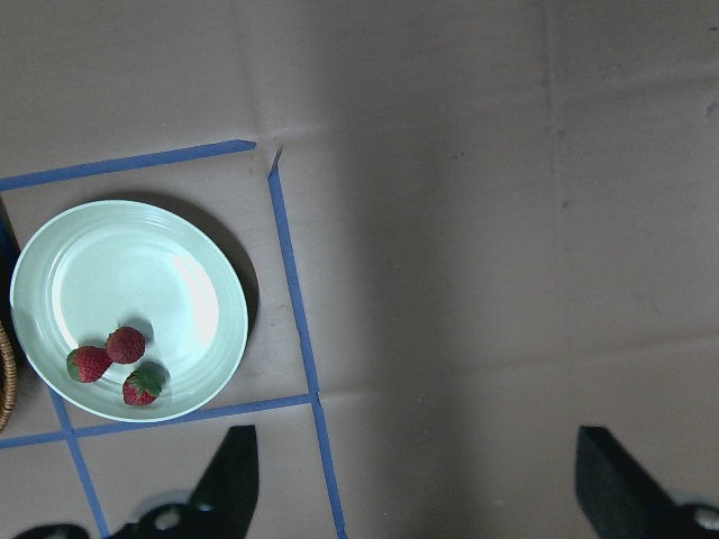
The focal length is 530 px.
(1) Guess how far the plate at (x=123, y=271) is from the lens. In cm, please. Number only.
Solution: 45.4
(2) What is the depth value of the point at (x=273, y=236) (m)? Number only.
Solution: 0.454
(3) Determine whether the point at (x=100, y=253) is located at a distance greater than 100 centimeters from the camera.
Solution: No.
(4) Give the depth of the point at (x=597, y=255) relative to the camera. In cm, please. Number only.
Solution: 46.7
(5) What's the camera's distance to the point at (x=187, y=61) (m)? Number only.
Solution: 0.410
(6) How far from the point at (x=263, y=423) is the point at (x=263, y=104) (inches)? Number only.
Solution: 11.6
